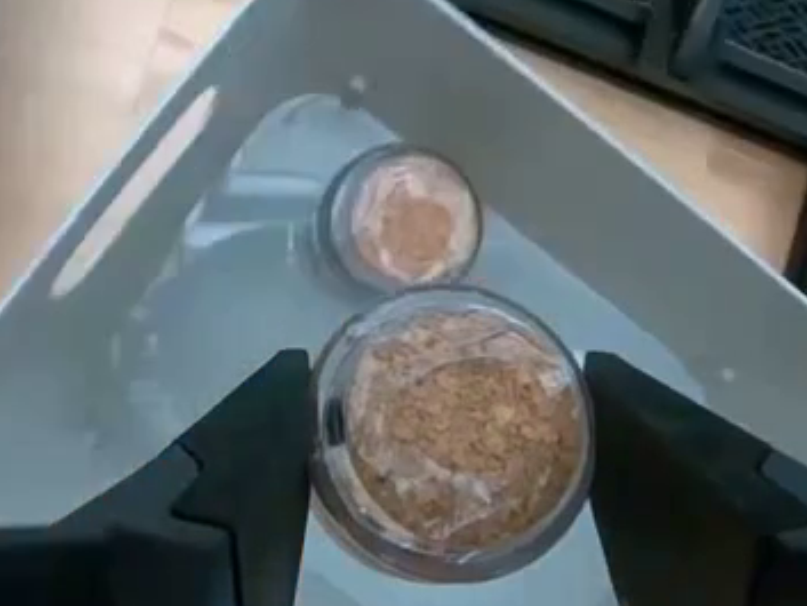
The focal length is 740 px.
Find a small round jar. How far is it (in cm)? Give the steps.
Pixel: (451, 465)
Edge pixels: (451, 286), (451, 581)
Span in pixels = 581 − 286 = 295 px
Physical span ≈ 3.3 cm
Depth = focal length × physical span ÷ span in pixels = 740 × 3.3 ÷ 295 = 8.3 cm
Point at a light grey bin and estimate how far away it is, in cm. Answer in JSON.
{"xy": [165, 293], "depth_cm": 21.7}
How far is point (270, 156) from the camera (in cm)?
22.2
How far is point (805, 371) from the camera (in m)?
0.197
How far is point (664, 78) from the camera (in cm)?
22.9
